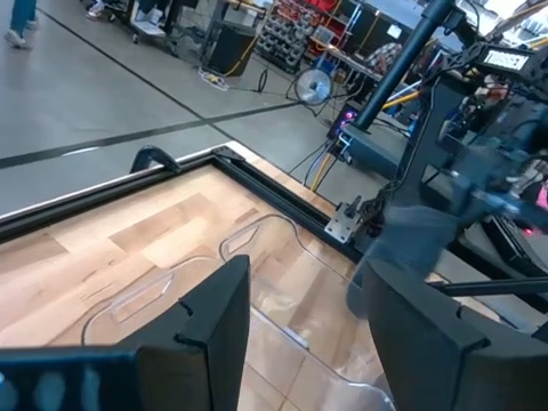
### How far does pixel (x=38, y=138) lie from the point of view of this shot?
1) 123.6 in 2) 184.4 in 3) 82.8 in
3)

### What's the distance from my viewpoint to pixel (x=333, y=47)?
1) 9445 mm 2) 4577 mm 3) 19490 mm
2)

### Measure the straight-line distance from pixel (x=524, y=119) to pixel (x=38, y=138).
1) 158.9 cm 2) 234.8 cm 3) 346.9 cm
2)

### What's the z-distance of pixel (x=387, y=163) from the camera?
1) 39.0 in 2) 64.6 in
1)

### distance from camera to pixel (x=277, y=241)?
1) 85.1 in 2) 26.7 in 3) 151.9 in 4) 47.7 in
2)

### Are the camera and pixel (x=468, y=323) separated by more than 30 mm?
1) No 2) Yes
2)

